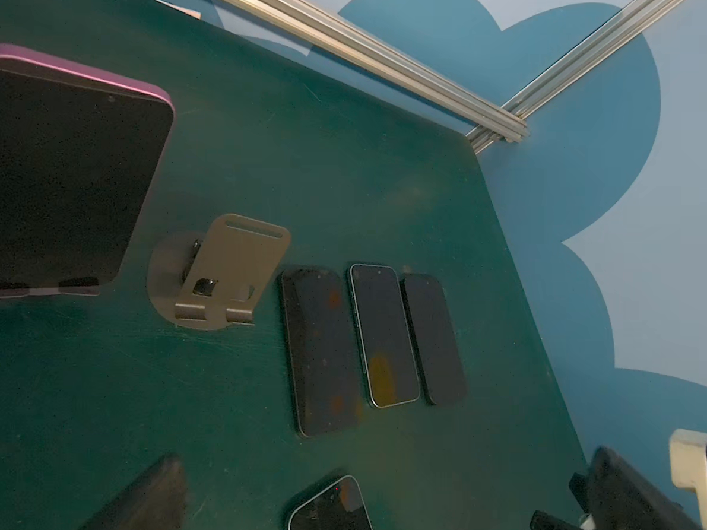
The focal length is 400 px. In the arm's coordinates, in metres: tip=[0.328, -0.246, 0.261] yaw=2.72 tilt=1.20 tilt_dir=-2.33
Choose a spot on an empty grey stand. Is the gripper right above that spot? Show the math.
Empty grey stand: pixel (221, 270)
Where the gripper would land: (124, 520)
Error right in the image ≈ 0.001 m
Error up in the image ≈ 0.133 m
Image right, in the arm's axes = (cos(yaw), sin(yaw)) = (cos(2.72), sin(2.72)) = (-0.912, 0.409)
Image up, in the arm's axes = (-sin(yaw), cos(yaw)) = (-0.409, -0.912)
Move = error right × image right + error up × image up = 0.001 × (-0.912, 0.409) + 0.133 × (-0.409, -0.912) = (-0.055, -0.121) m
Goal = tip + move = (0.328, -0.246) + (-0.055, -0.121) = (0.273, -0.367) m
Length of the move = √((-0.055)² + (-0.121)²) = 0.133 m
Lined up (within 0.02 m)? 0.133 ≥ 0.02, so no
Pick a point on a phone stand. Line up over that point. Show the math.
Phone stand: pixel (29, 291)
Where the gripper would land: (124, 520)
Error right in the image ≈ -0.091 m
Error up in the image ≈ 0.103 m
Image right, in the arm's axes = (cos(yaw), sin(yaw)) = (cos(2.72), sin(2.72)) = (-0.912, 0.409)
Image up, in the arm's axes = (-sin(yaw), cos(yaw)) = (-0.409, -0.912)
Move = error right × image right + error up × image up = -0.091 × (-0.912, 0.409) + 0.103 × (-0.409, -0.912) = (0.041, -0.131) m
Goal = tip + move = (0.328, -0.246) + (0.041, -0.131) = (0.369, -0.377) m
Length of the move = √(0.041² + (-0.131)²) = 0.137 m
Lined up to begin with (within 0.02 m)? 0.137 ≥ 0.02, so no
